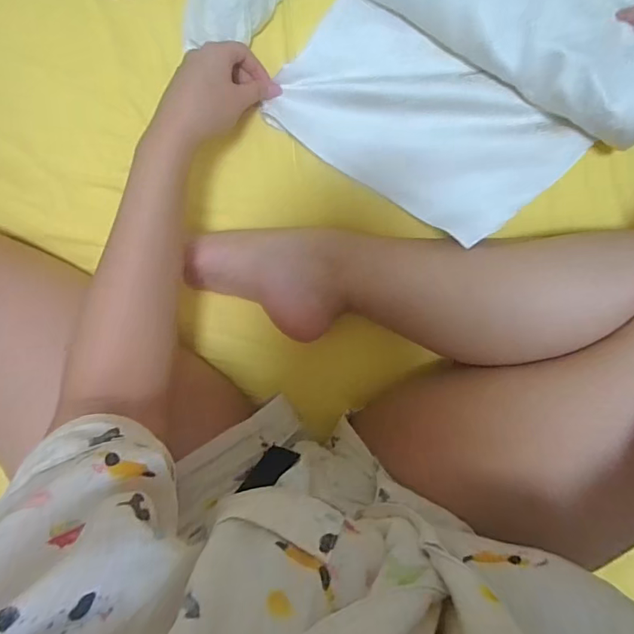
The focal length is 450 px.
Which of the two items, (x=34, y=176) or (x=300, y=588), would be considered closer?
(x=300, y=588)

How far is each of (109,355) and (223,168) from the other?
0.214m

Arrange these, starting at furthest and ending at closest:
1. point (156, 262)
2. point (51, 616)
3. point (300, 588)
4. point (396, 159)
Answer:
1. point (396, 159)
2. point (156, 262)
3. point (300, 588)
4. point (51, 616)

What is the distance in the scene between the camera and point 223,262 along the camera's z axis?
0.457 metres

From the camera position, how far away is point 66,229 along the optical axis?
0.492 m

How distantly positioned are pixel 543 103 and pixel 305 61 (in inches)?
8.83

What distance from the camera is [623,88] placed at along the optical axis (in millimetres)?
322

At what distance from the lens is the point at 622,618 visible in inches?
9.61

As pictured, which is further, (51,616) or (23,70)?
(23,70)

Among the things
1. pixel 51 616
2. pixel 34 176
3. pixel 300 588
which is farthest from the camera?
pixel 34 176

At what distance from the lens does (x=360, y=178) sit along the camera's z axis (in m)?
0.435

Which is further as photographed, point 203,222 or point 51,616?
point 203,222

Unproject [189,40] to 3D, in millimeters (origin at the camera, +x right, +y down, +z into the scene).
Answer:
(-125, -275, 411)

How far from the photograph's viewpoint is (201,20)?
0.403m

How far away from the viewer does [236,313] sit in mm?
528

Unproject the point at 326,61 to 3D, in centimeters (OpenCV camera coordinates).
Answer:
(1.0, -24.9, 40.0)

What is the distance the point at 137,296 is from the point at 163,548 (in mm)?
180

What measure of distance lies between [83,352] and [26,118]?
28.7 centimetres

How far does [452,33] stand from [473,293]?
233 mm

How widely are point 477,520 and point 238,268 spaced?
1.021 ft

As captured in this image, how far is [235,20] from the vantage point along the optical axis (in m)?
0.390

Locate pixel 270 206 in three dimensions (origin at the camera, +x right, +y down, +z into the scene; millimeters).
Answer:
(-49, -124, 476)

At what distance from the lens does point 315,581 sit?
0.261 m
